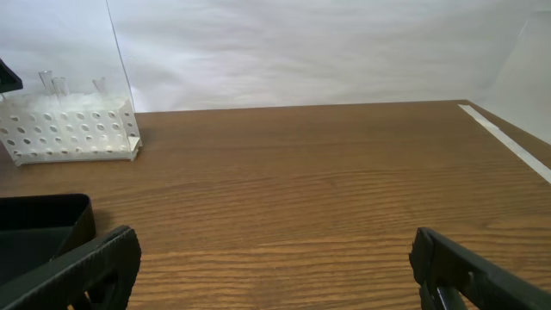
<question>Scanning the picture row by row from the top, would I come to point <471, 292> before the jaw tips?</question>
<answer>nope</answer>
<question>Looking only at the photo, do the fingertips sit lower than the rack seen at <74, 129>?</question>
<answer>yep</answer>
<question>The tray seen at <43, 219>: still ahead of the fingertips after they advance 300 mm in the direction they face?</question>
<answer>nope</answer>
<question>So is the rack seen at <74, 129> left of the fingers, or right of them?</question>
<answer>left</answer>
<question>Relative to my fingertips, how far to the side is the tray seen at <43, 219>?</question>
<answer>left 278 mm</answer>
